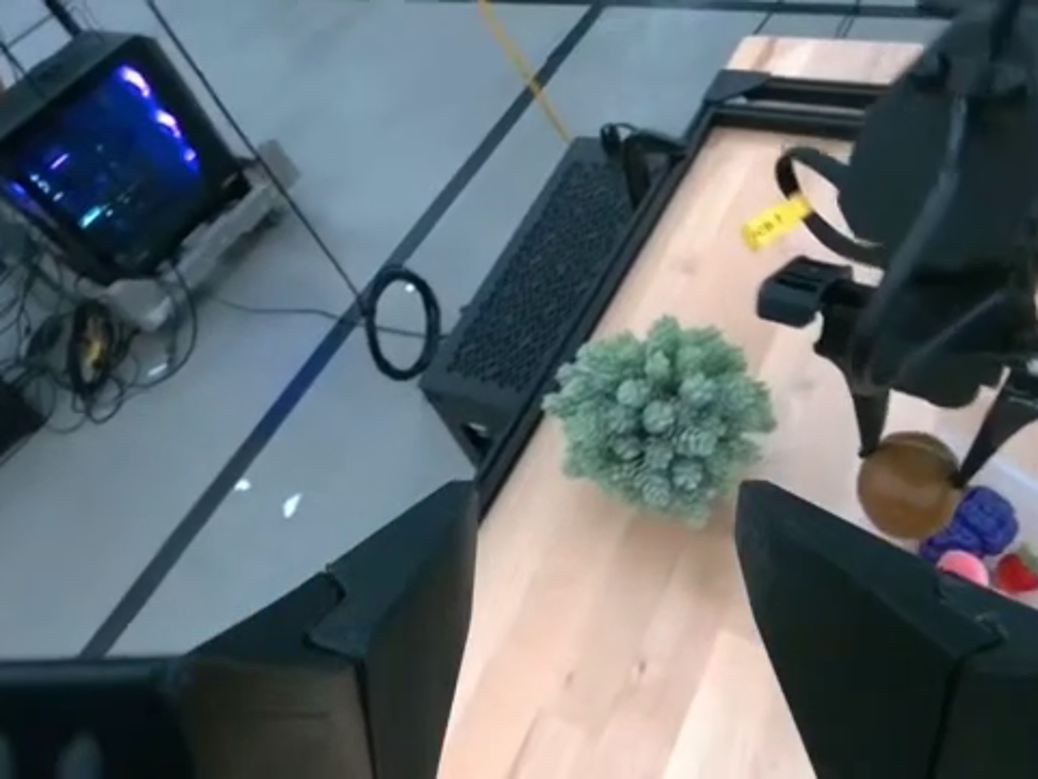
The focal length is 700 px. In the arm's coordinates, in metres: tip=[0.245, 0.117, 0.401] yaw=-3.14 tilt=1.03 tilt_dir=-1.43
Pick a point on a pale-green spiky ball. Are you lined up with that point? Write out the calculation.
Pale-green spiky ball: at (662, 418)
Spot straight below the gripper: below the image
Error right in the image: about 0.001 m
Error up in the image: about 0.210 m
Image right, in the arm's axes = (cos(yaw), sin(yaw)) = (cos(-3.14), sin(-3.14)) = (-1.000, -0.002)
Image up, in the arm's axes = (-sin(yaw), cos(yaw)) = (0.002, -1.000)
Move = error right * image right + error up * image up = 0.001 * (-1.000, -0.002) + 0.210 * (0.002, -1.000) = (-0.001, -0.210) m
Goal = tip + move = (0.245, 0.117) + (-0.001, -0.210) = (0.244, -0.093) m
Length of the move = sqrt((-0.001)^2 + (-0.210)^2) = 0.210 m
Lined up (within 0.02 m)? 0.210 >= 0.02, so no
